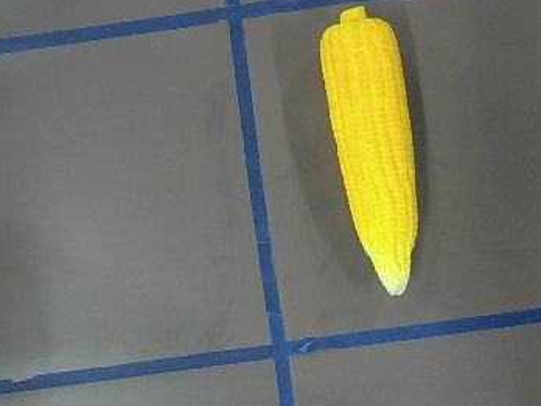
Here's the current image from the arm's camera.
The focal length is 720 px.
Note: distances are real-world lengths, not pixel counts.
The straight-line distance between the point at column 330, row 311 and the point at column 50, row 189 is 21.4cm.
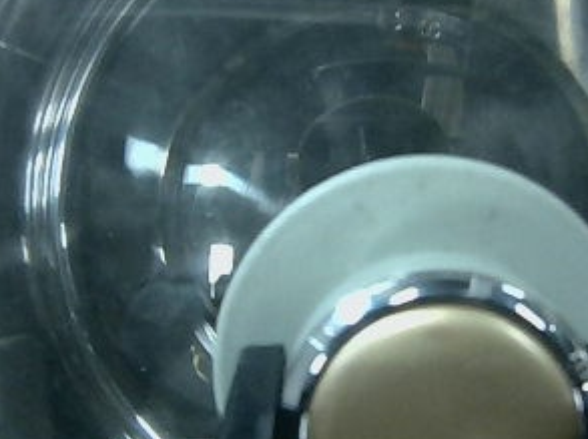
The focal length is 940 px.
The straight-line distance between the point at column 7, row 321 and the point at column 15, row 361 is 0.9cm.
